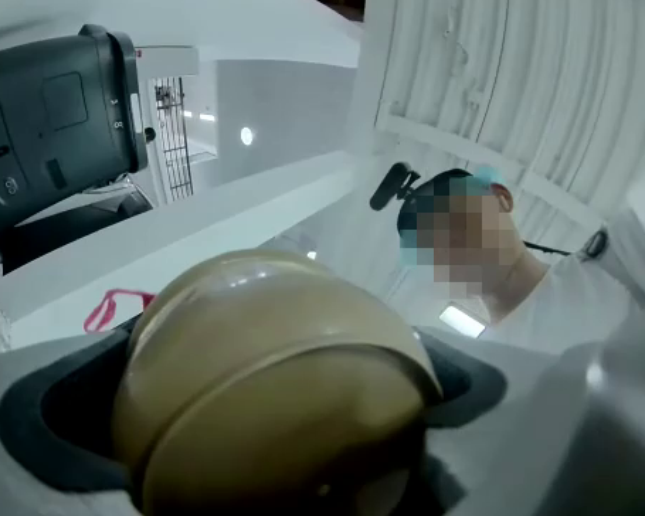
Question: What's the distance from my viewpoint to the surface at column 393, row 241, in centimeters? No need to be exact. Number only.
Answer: 193

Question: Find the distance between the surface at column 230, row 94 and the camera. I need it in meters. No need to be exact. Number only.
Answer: 3.67

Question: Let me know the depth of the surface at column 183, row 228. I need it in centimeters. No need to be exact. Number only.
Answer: 56

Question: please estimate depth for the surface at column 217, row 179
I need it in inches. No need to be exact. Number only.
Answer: 196

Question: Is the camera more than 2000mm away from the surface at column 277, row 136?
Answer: Yes

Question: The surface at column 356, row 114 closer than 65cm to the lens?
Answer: No

